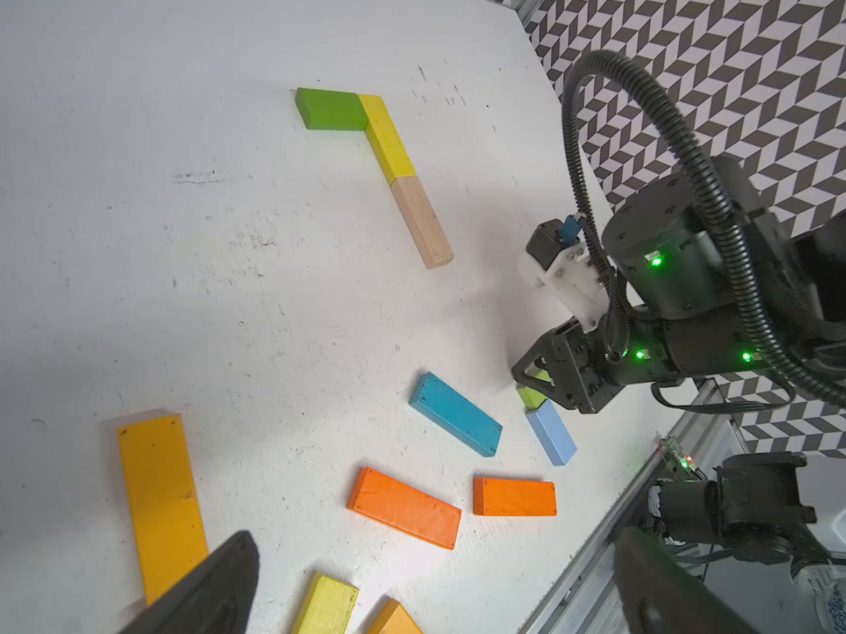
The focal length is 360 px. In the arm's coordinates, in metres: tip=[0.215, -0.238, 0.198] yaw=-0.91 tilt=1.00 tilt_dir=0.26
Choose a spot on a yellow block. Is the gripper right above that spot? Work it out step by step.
Yellow block: pixel (154, 448)
Spot straight below the gripper: (275, 518)
Error right in the picture ≈ -0.073 m
Error up in the picture ≈ 0.034 m
Picture right, in the arm's axes = (cos(yaw), sin(yaw)) = (cos(-0.91), sin(-0.91)) = (0.614, -0.790)
Picture up, in the arm's axes = (-sin(yaw), cos(yaw)) = (0.790, 0.614)
Move = error right * picture right + error up * picture up = -0.073 * (0.614, -0.790) + 0.034 * (0.790, 0.614) = (-0.018, 0.079) m
Target = tip + move = (0.215, -0.238) + (-0.018, 0.079) = (0.197, -0.159) m
Distance to move = sqrt((-0.018)^2 + 0.079^2) = 0.081 m
Lined up (within 0.02 m)? 0.081 >= 0.02, so no
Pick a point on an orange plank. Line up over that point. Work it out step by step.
Orange plank: pixel (384, 499)
Spot straight below the gripper: (275, 518)
Error right in the picture ≈ 0.072 m
Error up in the picture ≈ 0.010 m
Picture right, in the arm's axes = (cos(yaw), sin(yaw)) = (cos(-0.91), sin(-0.91)) = (0.614, -0.790)
Picture up, in the arm's axes = (-sin(yaw), cos(yaw)) = (0.790, 0.614)
Move = error right * picture right + error up * picture up = 0.072 * (0.614, -0.790) + 0.010 * (0.790, 0.614) = (0.052, -0.051) m
Target = tip + move = (0.215, -0.238) + (0.052, -0.051) = (0.267, -0.289) m
Distance to move = sqrt(0.052^2 + (-0.051)^2) = 0.073 m
Lined up already (within 0.02 m)? 0.073 >= 0.02, so no
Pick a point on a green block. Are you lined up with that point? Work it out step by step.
Green block: pixel (330, 109)
Spot straight below the gripper: (275, 518)
Error right in the picture ≈ -0.003 m
Error up in the picture ≈ 0.328 m
Picture right, in the arm's axes = (cos(yaw), sin(yaw)) = (cos(-0.91), sin(-0.91)) = (0.614, -0.790)
Picture up, in the arm's axes = (-sin(yaw), cos(yaw)) = (0.790, 0.614)
Move = error right * picture right + error up * picture up = -0.003 * (0.614, -0.790) + 0.328 * (0.790, 0.614) = (0.257, 0.204) m
Target = tip + move = (0.215, -0.238) + (0.257, 0.204) = (0.472, -0.034) m
Distance to move = sqrt(0.257^2 + 0.204^2) = 0.328 m
Lined up (within 0.02 m)? 0.328 >= 0.02, so no
